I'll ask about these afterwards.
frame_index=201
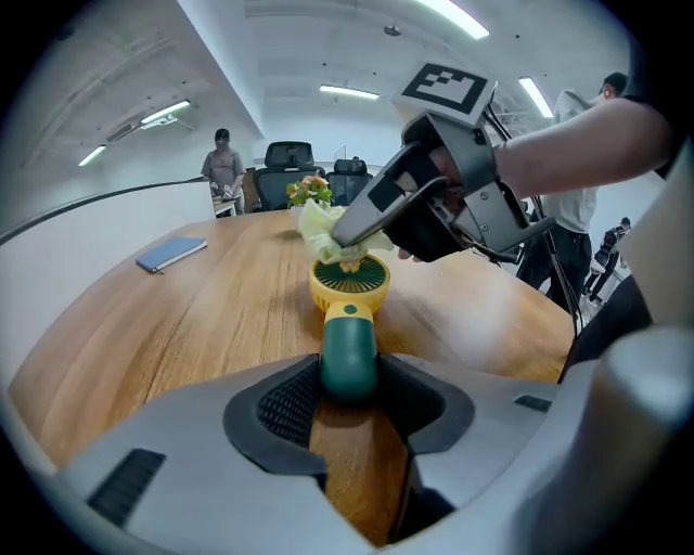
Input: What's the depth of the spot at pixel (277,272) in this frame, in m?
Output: Maybe 0.232 m.
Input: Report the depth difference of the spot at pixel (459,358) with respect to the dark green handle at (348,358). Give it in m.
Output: The spot at pixel (459,358) is farther by 0.023 m.
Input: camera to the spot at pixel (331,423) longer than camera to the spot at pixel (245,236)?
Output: No
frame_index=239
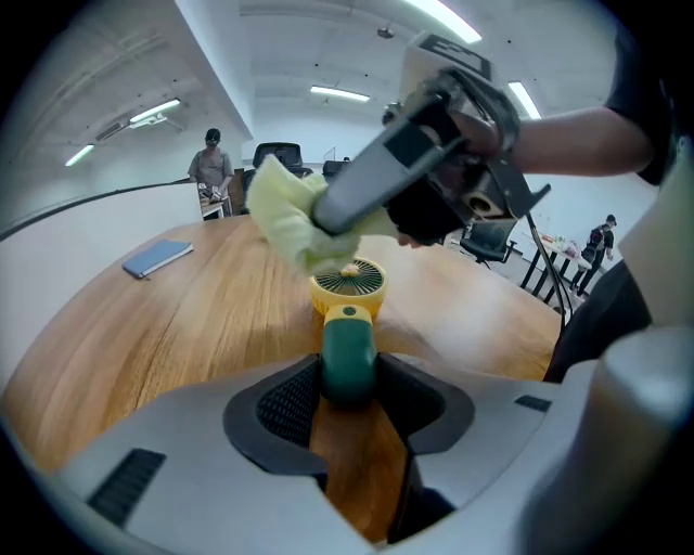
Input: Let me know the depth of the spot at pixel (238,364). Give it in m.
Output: 0.110 m or so.
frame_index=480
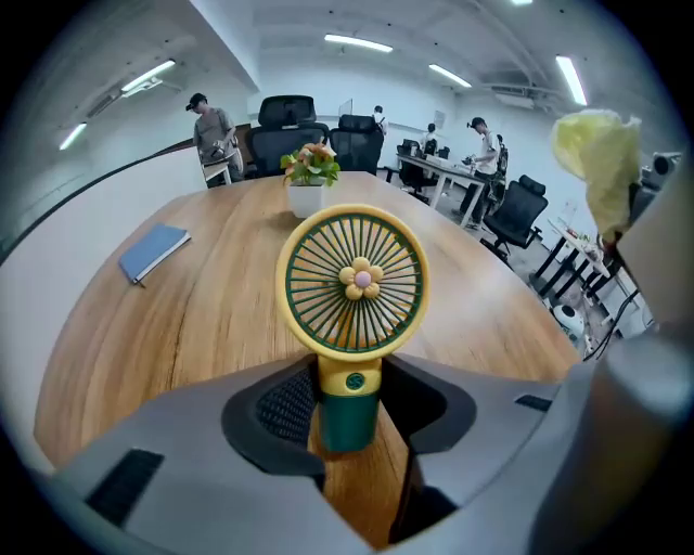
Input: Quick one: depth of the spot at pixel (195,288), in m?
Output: 0.179 m from the camera.
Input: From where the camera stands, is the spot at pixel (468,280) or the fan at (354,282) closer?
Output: Closer: the fan at (354,282)
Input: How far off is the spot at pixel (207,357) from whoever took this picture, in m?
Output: Looks like 0.122 m.
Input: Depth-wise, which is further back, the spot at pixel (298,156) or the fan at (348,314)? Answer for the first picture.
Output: The more distant is the spot at pixel (298,156).
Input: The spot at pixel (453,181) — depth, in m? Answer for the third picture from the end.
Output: It's about 0.098 m away.
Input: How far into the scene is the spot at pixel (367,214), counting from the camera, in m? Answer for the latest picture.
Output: I'd say 0.077 m.
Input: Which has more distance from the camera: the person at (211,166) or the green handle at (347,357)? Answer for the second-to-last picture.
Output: The person is farther.
